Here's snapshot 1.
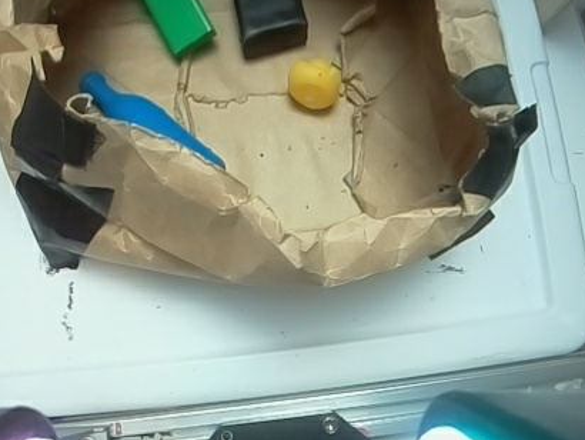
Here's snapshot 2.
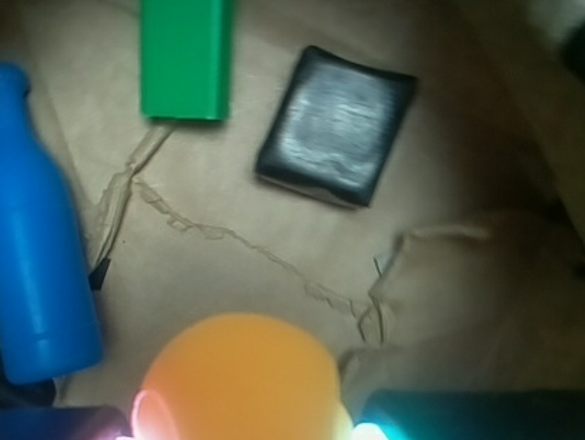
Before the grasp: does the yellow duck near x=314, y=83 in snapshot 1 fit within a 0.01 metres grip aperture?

no

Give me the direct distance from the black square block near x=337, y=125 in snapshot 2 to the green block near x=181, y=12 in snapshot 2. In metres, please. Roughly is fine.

Somewhere around 0.06 metres.

